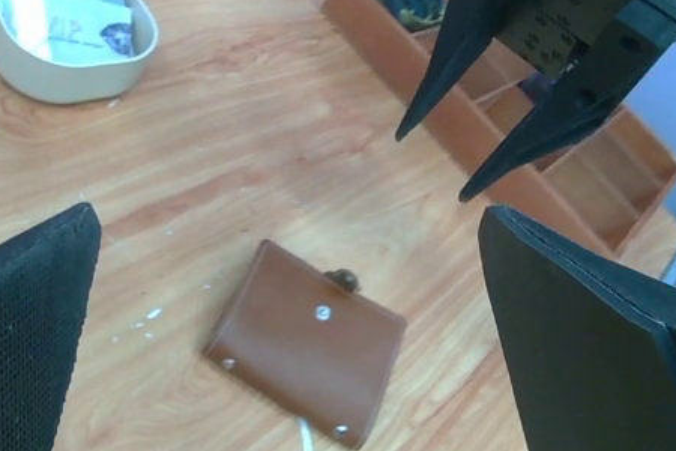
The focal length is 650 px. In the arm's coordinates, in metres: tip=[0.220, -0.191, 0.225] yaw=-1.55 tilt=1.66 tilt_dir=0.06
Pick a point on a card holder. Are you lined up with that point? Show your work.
Card holder: at (307, 345)
Going straight down, the gripper lands: below the image
Offset right in the image: about 0.103 m
Offset up in the image: about 0.084 m
Image right, in the arm's axes = (cos(yaw), sin(yaw)) = (cos(-1.55), sin(-1.55)) = (0.021, -1.000)
Image up, in the arm's axes = (-sin(yaw), cos(yaw)) = (1.000, 0.021)
Move = offset right * image right + offset up * image up = 0.103 * (0.021, -1.000) + 0.084 * (1.000, 0.021) = (0.086, -0.101) m
New position = tip + move = (0.220, -0.191) + (0.086, -0.101) = (0.306, -0.292) m
Distance to move = sqrt(0.086^2 + (-0.101)^2) = 0.133 m
Lined up (within 0.02 m)? 0.133 >= 0.02, so no
